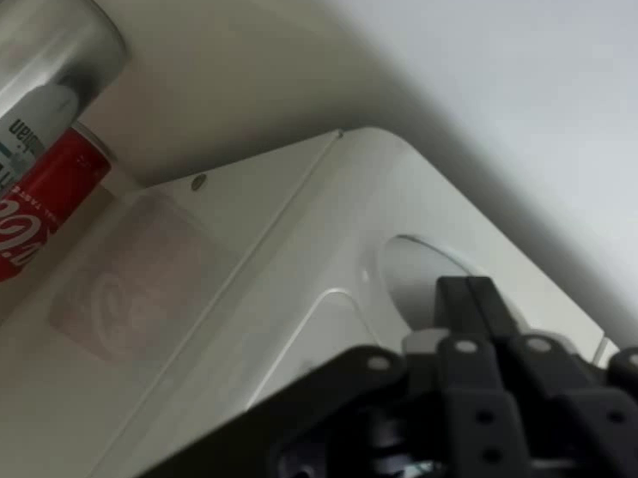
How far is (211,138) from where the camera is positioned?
0.319 m

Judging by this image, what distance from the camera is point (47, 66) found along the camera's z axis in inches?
9.79

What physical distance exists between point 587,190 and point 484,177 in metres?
0.034

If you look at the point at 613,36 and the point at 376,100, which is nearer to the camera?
the point at 613,36

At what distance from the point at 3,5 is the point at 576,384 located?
0.238 meters

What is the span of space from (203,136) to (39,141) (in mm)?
84

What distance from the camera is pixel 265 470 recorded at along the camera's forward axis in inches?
3.53

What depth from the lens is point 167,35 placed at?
24.7cm

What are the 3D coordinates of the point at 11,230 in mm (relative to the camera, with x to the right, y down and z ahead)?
(-198, -6, 416)

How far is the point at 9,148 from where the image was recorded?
24.8 cm

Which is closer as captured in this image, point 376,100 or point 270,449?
point 270,449

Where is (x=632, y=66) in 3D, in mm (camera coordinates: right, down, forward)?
(64, -35, 126)

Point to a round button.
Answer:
[410, 272]

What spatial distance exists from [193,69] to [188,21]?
0.119ft

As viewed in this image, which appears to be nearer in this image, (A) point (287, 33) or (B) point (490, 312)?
(B) point (490, 312)

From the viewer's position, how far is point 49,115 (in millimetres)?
257

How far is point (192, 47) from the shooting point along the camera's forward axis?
243mm

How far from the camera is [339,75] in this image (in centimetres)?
19.6
